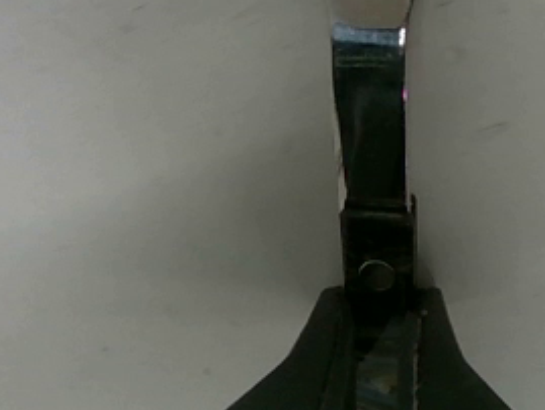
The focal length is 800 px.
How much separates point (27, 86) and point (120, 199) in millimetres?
25

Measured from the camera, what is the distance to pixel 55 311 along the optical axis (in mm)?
170

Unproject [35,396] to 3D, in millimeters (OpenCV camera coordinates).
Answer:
(-51, 42, 187)

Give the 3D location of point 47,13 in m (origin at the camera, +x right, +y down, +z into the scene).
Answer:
(-0.034, -0.029, 0.130)

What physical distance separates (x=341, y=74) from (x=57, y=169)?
0.189 ft

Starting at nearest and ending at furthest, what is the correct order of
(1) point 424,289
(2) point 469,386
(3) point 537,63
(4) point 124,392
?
(2) point 469,386 → (3) point 537,63 → (1) point 424,289 → (4) point 124,392

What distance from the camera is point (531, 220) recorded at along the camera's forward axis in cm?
13.5

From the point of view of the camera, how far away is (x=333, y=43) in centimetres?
11.5

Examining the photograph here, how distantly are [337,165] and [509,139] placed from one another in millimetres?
29

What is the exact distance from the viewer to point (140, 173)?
145 millimetres

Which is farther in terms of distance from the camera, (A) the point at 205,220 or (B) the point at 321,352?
(A) the point at 205,220

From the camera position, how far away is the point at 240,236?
0.149 metres

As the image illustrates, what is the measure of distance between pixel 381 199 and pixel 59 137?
56 millimetres

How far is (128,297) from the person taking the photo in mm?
163

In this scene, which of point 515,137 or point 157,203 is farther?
point 157,203

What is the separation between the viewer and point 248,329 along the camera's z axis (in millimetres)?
163

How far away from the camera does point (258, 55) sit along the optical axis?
0.127 m

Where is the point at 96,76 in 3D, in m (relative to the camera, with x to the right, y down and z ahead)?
(-0.028, -0.021, 0.135)

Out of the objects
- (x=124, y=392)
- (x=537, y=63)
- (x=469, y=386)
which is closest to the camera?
(x=469, y=386)

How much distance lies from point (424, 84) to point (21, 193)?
0.248 feet

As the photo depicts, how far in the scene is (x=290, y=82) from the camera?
12.9cm

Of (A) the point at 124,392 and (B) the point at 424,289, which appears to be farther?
(A) the point at 124,392

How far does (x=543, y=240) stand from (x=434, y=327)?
0.033 m
